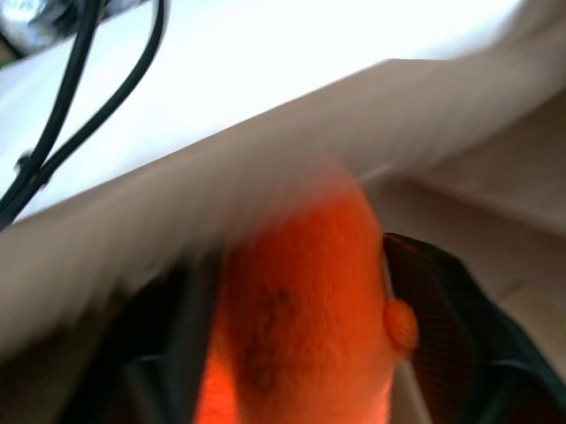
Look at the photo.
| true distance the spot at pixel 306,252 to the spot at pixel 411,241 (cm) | 3 |
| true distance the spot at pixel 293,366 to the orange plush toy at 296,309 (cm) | 1 |
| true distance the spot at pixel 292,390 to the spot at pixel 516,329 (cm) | 4 |
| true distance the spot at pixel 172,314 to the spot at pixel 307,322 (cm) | 3 |
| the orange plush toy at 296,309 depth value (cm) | 8 |
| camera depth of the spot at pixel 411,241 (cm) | 8 |
